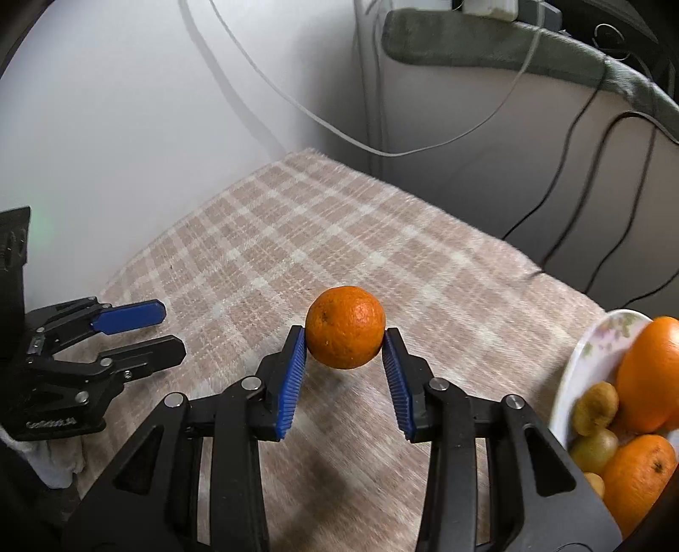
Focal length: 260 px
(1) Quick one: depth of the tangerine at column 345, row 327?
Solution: 10 cm.
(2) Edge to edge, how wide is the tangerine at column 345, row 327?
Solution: 4 cm.
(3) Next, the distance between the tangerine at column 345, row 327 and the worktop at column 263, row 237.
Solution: 15 cm.
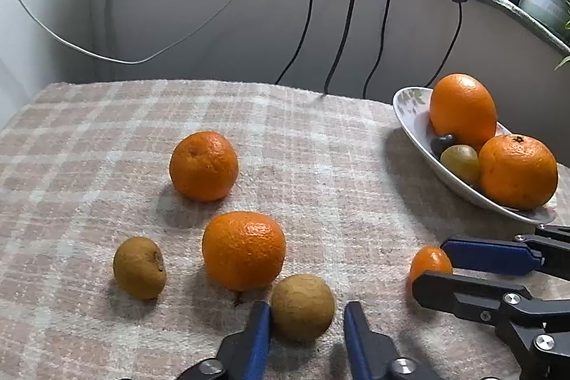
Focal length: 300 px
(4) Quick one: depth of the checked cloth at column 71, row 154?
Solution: 16 cm.
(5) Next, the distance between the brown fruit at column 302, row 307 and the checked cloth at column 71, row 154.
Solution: 19 cm.
